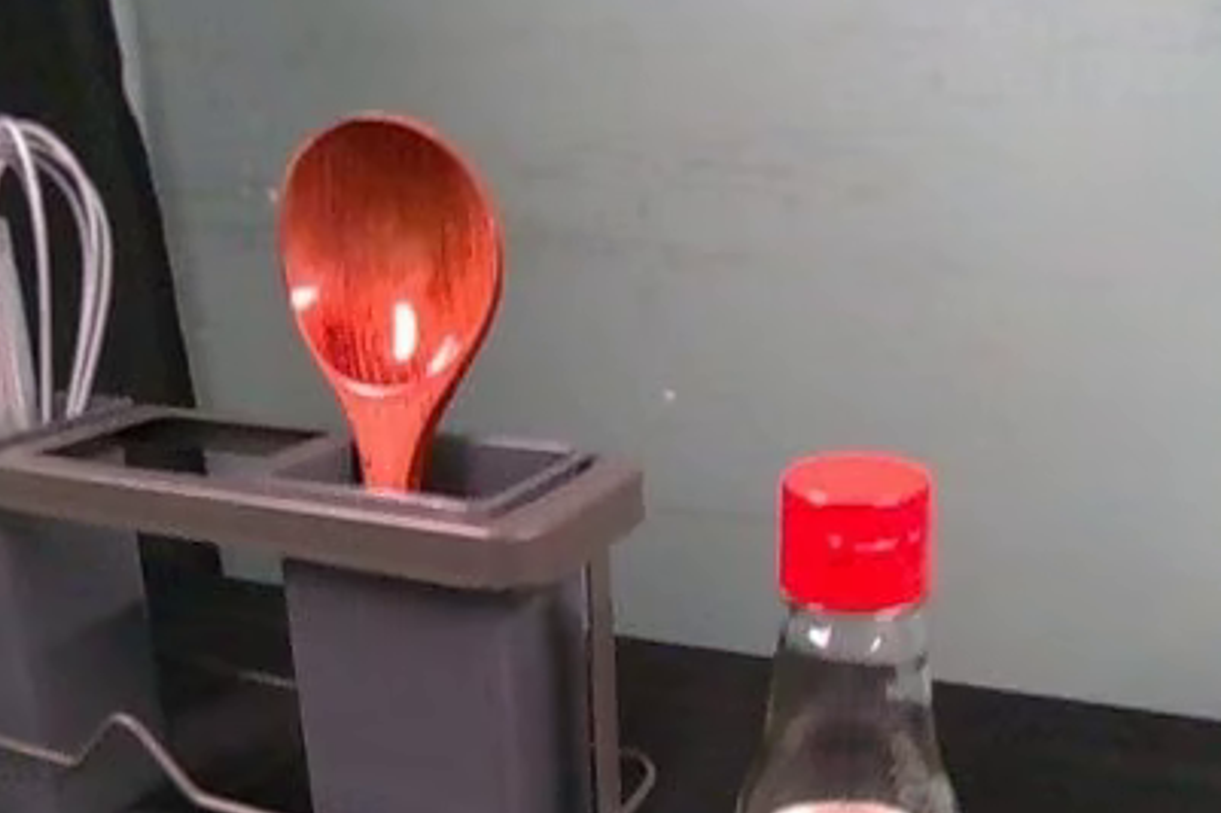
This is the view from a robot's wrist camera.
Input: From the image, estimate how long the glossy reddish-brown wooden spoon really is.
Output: Around 8.4 cm
